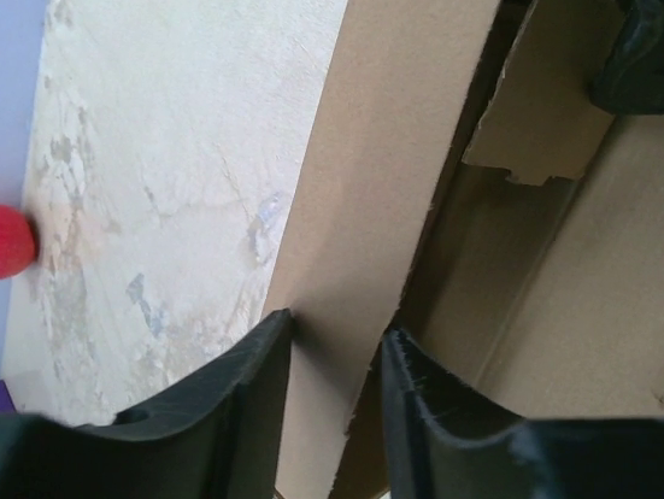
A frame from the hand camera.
which farther the point at column 248, row 106 vs the point at column 70, row 92 - the point at column 70, row 92
the point at column 168, row 367 depth (from camera) - 37 cm
the point at column 542, row 312 depth estimate - 19 cm
the point at column 624, row 235-the point at column 94, row 166 closer to camera - the point at column 624, row 235
the point at column 215, row 162 depth estimate - 31 cm
the point at column 168, row 367 to the point at column 624, row 235 dist - 33 cm
